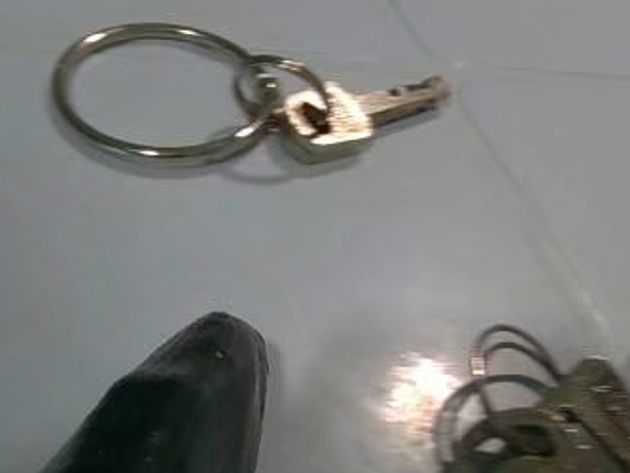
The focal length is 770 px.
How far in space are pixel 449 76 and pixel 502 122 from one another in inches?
0.72

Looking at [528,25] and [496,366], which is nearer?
[496,366]

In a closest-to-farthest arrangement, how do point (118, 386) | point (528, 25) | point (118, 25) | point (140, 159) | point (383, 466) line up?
1. point (118, 386)
2. point (383, 466)
3. point (140, 159)
4. point (118, 25)
5. point (528, 25)

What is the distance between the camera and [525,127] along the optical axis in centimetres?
17.8

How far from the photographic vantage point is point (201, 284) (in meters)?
0.131

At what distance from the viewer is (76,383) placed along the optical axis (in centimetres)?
11.3

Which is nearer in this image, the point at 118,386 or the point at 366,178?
the point at 118,386

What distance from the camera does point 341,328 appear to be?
0.130 meters

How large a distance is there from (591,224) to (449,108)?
4.3 centimetres

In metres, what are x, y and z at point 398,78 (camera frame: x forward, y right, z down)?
(0.181, 0.020, -0.037)

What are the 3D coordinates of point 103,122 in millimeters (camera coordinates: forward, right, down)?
(153, -40, -21)

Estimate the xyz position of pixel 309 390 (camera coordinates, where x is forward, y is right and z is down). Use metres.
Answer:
(0.120, -0.001, 0.024)

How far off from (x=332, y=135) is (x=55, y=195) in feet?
0.171

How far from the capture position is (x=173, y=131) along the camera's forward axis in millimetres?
155

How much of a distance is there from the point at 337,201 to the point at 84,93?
0.054 m

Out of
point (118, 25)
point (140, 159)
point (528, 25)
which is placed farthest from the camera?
point (528, 25)

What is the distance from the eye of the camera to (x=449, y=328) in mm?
133

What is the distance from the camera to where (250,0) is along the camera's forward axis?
190mm

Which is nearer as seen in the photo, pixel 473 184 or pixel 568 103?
pixel 473 184

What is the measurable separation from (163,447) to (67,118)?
0.318 feet

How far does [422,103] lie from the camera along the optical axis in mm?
171

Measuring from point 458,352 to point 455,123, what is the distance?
0.064 m

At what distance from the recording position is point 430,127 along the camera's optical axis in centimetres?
17.1
